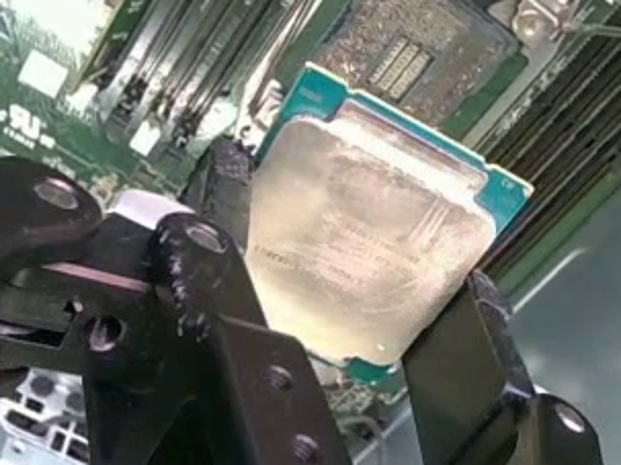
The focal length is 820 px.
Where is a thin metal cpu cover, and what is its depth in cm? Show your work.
Position in the image: (374, 216)
Edge pixels: (256, 174), (455, 289)
Size in pixels = sqrt((455 - 256)^2 + (289 - 174)^2) = 230 px
Real size ≈ 4.1 cm
Distance = focal length * real size / size in pixels = 820 * 4.1 / 230 = 14.6 cm
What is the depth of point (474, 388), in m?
0.133
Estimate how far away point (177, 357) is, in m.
0.096
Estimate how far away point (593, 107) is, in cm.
26.7
